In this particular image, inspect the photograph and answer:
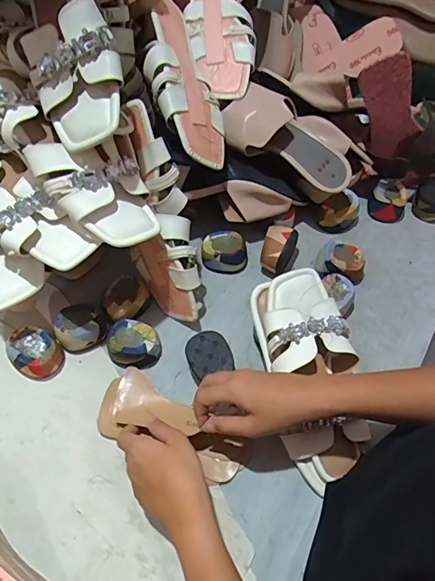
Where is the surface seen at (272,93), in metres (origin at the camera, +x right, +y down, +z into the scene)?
(0.071, -0.257, 0.553)

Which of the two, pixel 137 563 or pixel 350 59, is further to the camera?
pixel 350 59

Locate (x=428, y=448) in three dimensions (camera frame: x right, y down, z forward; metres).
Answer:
(0.124, 0.092, 0.248)

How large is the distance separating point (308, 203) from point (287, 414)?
33.6 centimetres

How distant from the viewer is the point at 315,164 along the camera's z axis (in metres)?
0.555

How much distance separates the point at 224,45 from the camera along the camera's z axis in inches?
21.32

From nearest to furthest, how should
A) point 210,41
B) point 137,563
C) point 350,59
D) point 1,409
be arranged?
point 137,563
point 1,409
point 210,41
point 350,59

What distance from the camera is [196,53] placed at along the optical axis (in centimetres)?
54.4

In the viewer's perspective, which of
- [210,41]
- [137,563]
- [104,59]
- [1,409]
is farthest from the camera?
[210,41]

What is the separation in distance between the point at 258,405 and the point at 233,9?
0.494 meters

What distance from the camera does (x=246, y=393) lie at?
0.395m

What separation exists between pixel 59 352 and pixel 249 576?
313 mm

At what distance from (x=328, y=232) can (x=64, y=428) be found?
43.5 cm

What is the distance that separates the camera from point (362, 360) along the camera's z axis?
0.532 meters

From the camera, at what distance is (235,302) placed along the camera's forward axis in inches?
22.04

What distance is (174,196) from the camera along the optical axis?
477mm

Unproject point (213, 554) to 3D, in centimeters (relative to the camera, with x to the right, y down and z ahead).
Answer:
(-0.3, 20.5, 32.9)

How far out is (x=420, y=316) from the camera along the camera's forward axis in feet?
1.823

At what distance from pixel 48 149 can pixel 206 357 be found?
0.275 metres

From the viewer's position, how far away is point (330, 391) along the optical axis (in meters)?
0.384

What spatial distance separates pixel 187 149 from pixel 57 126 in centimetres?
13.8

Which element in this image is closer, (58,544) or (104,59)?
(104,59)
